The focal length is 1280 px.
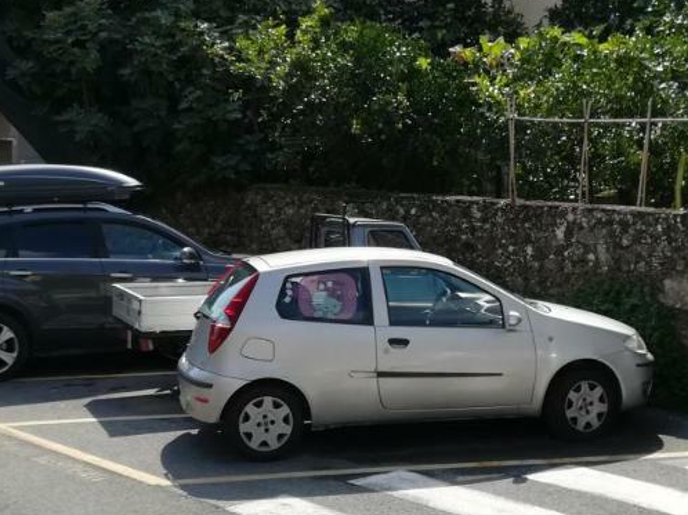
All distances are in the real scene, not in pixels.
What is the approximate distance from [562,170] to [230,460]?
20.7 feet

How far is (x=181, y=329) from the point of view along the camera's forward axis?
1184cm

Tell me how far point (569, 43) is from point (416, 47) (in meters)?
2.36

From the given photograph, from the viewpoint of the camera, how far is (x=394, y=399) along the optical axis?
31.8ft

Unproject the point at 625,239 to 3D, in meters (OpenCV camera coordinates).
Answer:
(2.74, -0.18, 12.39)

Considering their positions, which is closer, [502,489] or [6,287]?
[502,489]

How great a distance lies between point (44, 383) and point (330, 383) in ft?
15.5

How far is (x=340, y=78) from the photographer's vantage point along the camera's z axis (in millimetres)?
16374

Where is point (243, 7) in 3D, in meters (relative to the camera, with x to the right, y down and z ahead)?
(-1.59, -3.98, 20.16)

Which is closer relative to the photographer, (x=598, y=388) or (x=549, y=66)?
(x=598, y=388)

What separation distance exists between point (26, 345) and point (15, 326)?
0.23 metres

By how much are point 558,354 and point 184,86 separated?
10.1 meters

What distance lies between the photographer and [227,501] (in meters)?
8.51

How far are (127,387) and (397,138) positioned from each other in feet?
16.6

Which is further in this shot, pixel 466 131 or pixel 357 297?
pixel 466 131

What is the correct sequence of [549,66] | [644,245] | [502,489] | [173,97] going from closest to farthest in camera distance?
[502,489], [644,245], [549,66], [173,97]

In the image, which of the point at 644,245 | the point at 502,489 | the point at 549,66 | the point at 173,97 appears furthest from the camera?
the point at 173,97

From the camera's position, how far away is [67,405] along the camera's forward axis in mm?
11983

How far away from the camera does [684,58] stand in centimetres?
1439

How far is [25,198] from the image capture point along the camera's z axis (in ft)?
45.6

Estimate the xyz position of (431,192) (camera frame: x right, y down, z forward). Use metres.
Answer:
(1.11, -0.83, 16.13)

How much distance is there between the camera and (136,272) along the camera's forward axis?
44.9ft

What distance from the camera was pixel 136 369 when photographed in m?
14.0
